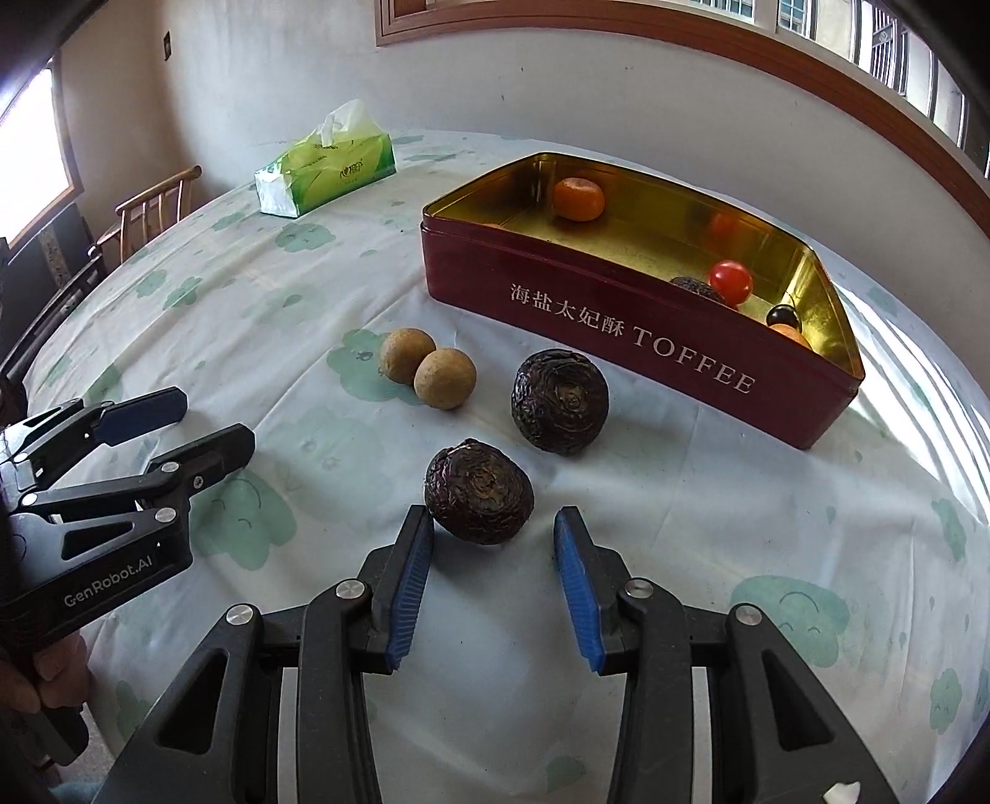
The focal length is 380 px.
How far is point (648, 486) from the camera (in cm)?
13.7
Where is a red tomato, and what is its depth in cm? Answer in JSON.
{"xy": [730, 277], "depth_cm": 19.8}
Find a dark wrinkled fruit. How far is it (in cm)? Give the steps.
Location: (476, 492)
Endpoints: (434, 456), (519, 529)
Size in the image = sqrt((519 - 434)^2 + (529 - 456)^2) = 112 px
Real size ≈ 3.5 cm
Distance from the camera = focal length * real size / size in the image = 380 * 3.5 / 112 = 11.9 cm
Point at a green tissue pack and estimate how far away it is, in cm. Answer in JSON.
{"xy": [348, 152], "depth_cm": 30.1}
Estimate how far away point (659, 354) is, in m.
0.158
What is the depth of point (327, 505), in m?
0.131
